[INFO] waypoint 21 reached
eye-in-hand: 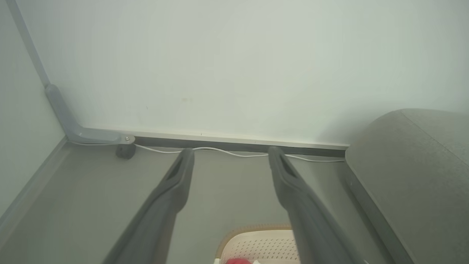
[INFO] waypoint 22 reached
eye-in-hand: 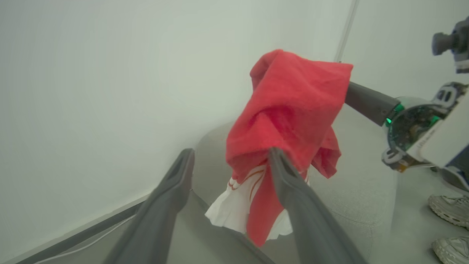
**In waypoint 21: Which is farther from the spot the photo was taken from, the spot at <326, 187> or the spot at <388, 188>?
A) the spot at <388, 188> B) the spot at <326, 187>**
B) the spot at <326, 187>

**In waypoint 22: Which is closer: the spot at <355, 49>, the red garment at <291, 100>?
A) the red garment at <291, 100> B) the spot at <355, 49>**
A) the red garment at <291, 100>

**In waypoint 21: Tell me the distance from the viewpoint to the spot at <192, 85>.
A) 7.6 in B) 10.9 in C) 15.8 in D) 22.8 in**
D) 22.8 in

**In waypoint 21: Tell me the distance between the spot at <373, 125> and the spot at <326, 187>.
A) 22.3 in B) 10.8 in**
B) 10.8 in

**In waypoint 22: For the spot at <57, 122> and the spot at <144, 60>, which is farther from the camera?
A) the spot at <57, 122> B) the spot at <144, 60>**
B) the spot at <144, 60>

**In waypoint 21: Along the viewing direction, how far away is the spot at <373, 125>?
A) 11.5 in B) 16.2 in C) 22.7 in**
C) 22.7 in

